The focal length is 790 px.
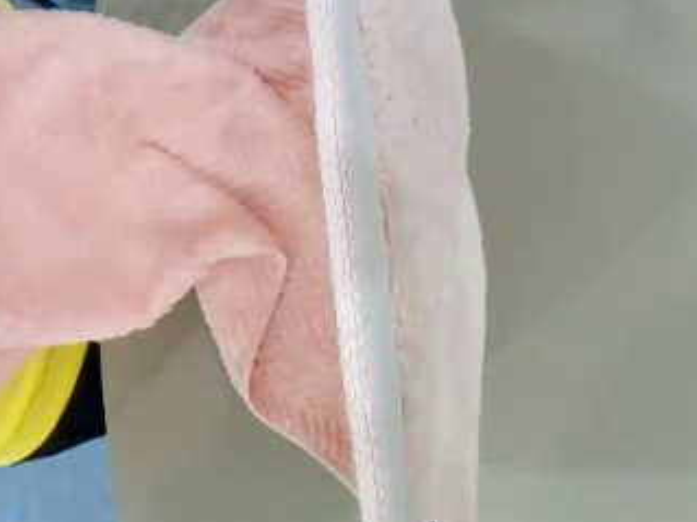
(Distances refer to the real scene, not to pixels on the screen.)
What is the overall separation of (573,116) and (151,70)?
262 mm

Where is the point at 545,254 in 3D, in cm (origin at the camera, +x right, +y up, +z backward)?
(11.9, 0.5, -47.4)

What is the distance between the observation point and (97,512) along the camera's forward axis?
1.589 metres

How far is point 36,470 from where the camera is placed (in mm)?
1647

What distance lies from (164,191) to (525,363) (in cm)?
25.0

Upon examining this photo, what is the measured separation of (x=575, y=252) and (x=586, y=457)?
126mm

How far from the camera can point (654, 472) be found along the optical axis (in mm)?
445

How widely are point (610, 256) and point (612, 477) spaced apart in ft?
0.445

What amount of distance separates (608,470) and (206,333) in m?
0.282

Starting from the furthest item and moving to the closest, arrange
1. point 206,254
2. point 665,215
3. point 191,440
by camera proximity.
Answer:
point 191,440
point 206,254
point 665,215

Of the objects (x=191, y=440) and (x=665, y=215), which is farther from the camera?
(x=191, y=440)

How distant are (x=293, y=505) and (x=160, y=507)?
0.350 ft

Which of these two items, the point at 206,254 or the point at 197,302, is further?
the point at 197,302

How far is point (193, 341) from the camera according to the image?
0.543 meters

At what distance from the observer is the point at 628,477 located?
1.476ft

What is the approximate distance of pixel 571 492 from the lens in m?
0.460

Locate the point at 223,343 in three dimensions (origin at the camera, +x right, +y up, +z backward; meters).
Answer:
(-0.082, -0.053, -0.517)

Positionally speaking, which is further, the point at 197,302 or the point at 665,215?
the point at 197,302

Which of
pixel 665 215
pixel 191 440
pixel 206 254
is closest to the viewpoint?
pixel 665 215

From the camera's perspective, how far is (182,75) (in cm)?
48.3

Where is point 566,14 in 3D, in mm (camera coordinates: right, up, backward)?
(135, 160, -478)

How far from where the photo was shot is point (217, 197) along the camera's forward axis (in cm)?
50.1

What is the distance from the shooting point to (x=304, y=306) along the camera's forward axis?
50.5 cm
